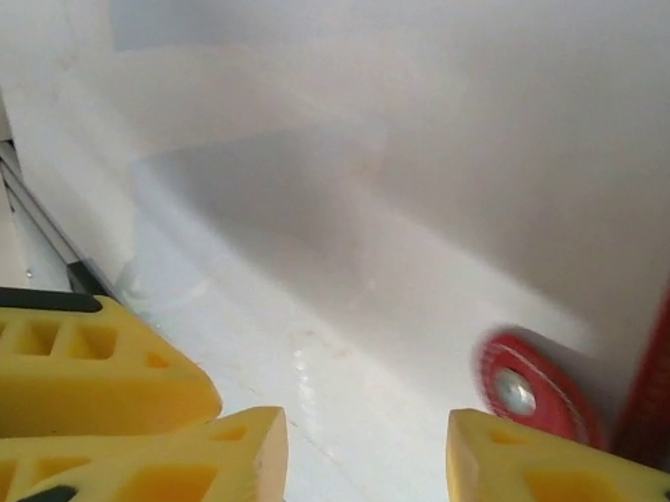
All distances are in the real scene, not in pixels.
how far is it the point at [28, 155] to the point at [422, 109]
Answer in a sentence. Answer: The Euclidean distance from the point at [28, 155] to the point at [422, 109] measures 40.9 centimetres.
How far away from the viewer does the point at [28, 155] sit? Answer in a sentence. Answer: Relative to the camera, the point at [28, 155] sits at a depth of 42.3 centimetres.
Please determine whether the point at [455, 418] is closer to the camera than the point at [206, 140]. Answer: Yes
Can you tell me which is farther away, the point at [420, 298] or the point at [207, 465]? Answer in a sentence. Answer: Given the point at [420, 298] and the point at [207, 465], the farther one from the lens is the point at [420, 298].
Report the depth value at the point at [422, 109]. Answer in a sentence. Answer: In camera coordinates, the point at [422, 109] has a depth of 10.9 centimetres.
